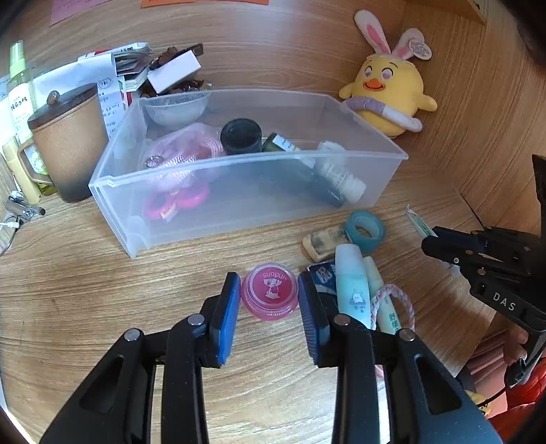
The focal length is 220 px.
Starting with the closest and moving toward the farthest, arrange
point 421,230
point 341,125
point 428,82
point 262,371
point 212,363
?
point 212,363 → point 262,371 → point 421,230 → point 341,125 → point 428,82

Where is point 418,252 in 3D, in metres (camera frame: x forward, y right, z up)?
(0.197, 0.158, -0.032)

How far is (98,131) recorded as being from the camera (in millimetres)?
156

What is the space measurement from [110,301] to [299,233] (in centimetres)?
16.9

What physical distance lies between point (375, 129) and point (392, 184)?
101 mm

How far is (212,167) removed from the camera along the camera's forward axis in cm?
11.9

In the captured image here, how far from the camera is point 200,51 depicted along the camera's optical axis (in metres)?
0.25

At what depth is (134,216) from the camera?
12.4cm

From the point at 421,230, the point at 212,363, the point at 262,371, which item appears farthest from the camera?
the point at 421,230

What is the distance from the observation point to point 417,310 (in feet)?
0.50

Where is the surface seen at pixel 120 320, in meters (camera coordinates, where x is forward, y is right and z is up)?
(0.115, -0.108, -0.070)

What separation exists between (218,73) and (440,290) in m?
0.45

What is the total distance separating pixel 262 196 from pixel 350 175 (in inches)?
3.03

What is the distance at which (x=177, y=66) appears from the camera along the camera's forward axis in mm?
220

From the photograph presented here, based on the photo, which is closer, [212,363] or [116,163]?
[212,363]

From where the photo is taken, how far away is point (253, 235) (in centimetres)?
18.3

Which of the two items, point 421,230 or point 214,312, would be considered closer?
point 214,312

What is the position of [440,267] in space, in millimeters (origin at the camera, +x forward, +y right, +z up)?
(187, 188, -50)

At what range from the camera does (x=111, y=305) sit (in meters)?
0.12

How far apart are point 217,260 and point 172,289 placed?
43 millimetres

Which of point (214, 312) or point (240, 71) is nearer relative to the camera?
point (214, 312)

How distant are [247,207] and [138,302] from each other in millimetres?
109

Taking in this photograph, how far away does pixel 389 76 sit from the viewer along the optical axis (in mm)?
283
